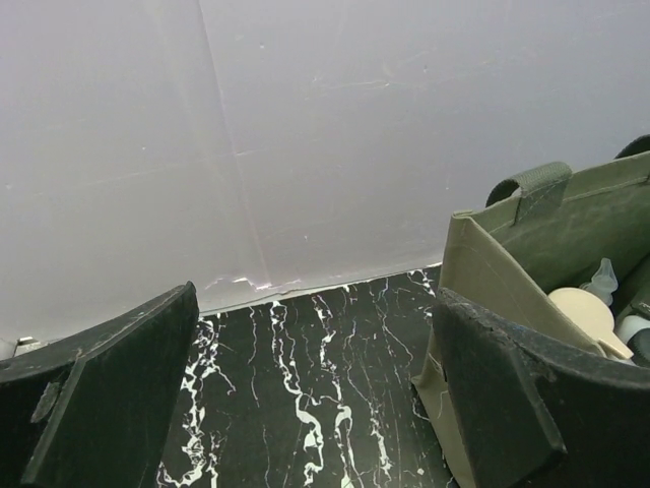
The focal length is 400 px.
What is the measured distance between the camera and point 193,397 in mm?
499

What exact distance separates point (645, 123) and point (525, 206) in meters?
0.41

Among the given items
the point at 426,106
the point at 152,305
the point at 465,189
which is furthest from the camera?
the point at 465,189

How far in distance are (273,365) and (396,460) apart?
184mm

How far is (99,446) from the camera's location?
8.4cm

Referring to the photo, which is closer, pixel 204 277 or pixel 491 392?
pixel 491 392

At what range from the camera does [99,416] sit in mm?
84

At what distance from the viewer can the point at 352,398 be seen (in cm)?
48.0

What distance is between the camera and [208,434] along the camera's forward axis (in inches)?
18.41

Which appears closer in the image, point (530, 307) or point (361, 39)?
point (530, 307)

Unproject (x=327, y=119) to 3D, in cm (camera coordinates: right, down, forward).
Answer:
(1.0, -13.4, 41.9)

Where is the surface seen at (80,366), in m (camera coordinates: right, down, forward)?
(-0.047, 0.024, 0.078)

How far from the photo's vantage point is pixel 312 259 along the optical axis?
1.849 ft

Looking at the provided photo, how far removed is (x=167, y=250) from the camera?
50.9cm

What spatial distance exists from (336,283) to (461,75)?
1.038ft

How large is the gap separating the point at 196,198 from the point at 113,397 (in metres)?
0.39

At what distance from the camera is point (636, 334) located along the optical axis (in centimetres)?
31.2
